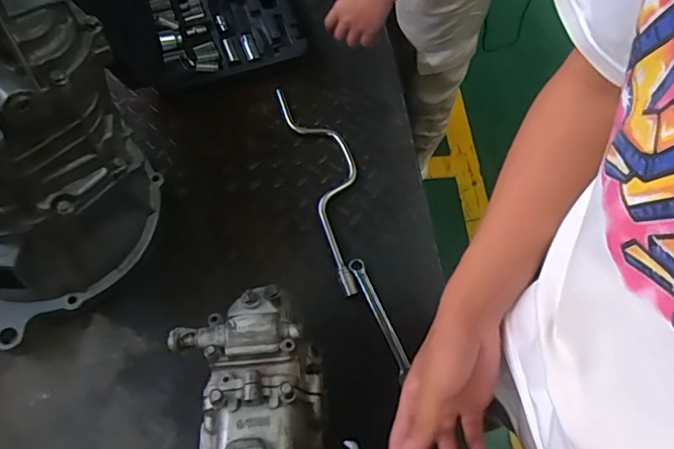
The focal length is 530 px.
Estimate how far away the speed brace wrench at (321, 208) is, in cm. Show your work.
Edge pixels: (281, 90), (352, 296)
Physical size across the view ≈ 35.4 cm
Apparent size = √((352 - 281)² + (296 - 90)²) = 218 px
Distance = focal length · physical size / apparent size = 530 · 35.4 / 218 = 86.1 cm
